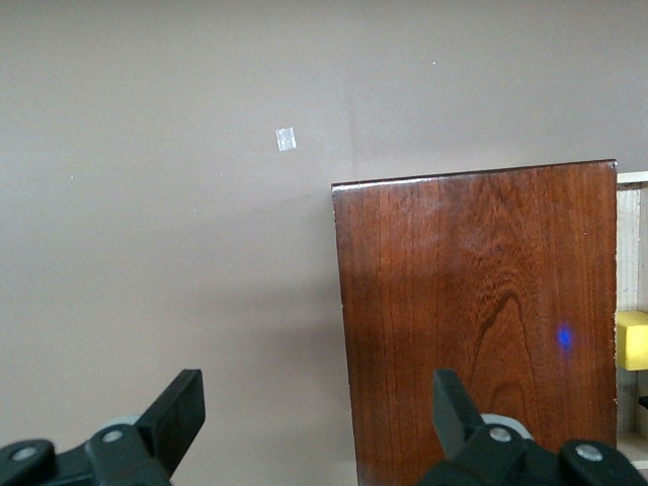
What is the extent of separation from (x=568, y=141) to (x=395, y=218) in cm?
35.8

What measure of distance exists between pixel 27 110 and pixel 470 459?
0.697 m

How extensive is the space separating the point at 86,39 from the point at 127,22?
0.205 feet

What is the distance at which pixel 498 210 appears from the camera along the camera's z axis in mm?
353

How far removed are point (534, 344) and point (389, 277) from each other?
151 mm

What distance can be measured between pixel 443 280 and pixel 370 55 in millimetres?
347

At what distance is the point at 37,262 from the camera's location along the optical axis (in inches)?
22.95

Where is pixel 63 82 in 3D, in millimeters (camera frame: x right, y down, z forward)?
(-373, -233, 549)

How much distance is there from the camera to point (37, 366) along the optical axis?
1.978ft

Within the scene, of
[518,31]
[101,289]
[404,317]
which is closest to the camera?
[404,317]

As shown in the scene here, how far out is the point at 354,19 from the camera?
20.96 inches

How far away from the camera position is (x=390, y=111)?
1.792 ft

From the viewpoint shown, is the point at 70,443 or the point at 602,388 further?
the point at 70,443

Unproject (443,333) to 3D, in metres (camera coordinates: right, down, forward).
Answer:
(0.109, 0.081, 0.367)

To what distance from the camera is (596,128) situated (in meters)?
0.542

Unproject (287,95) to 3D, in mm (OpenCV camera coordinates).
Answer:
(-56, -212, 546)

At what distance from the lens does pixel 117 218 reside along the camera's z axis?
1.877ft

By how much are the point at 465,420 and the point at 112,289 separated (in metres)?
0.594

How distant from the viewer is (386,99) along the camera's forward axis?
21.43 inches

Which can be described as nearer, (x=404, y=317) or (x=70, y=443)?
(x=404, y=317)

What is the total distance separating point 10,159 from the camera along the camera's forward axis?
0.564 m

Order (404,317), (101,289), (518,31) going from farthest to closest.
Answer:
(101,289) → (518,31) → (404,317)

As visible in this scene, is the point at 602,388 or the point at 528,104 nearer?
the point at 602,388
